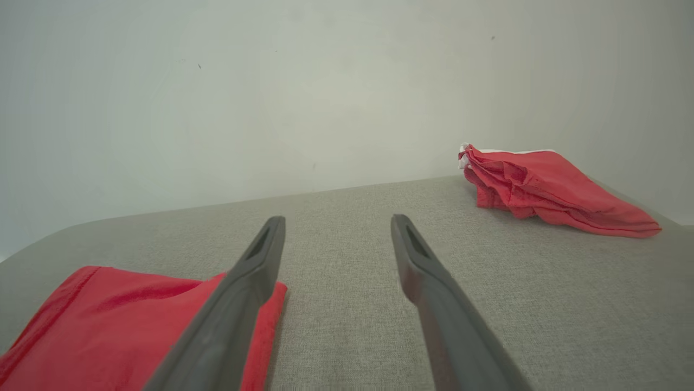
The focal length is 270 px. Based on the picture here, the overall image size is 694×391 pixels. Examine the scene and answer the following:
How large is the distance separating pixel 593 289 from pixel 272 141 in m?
0.592

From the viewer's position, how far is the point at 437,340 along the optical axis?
0.219ft

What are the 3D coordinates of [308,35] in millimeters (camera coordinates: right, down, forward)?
(-75, -351, 514)

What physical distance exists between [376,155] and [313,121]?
15.9 centimetres

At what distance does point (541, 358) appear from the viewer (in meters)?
0.173

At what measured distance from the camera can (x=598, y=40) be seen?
19.17 inches

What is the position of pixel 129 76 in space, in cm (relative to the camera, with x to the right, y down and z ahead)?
(-46.5, -29.9, 55.3)

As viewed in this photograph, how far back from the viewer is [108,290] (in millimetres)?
235

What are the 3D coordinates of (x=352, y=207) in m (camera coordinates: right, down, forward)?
(0.008, -0.012, 0.387)

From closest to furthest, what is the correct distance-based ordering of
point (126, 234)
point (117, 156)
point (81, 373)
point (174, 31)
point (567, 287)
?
point (81, 373) < point (567, 287) < point (126, 234) < point (174, 31) < point (117, 156)

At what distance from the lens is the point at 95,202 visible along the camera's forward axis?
68.9cm

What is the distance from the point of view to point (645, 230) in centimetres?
25.7

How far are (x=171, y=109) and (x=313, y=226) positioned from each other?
0.484 m

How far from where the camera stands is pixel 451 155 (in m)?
0.607

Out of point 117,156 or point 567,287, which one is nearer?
point 567,287

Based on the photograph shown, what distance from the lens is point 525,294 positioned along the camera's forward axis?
0.712 ft

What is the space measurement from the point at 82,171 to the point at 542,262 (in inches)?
37.66

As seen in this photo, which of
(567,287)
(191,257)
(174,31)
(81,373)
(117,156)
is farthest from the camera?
(117,156)

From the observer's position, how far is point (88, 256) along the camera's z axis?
1.150 feet

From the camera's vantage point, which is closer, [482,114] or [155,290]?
[155,290]

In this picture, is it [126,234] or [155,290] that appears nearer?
[155,290]

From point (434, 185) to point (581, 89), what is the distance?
0.416 meters

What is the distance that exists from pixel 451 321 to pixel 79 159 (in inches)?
35.87
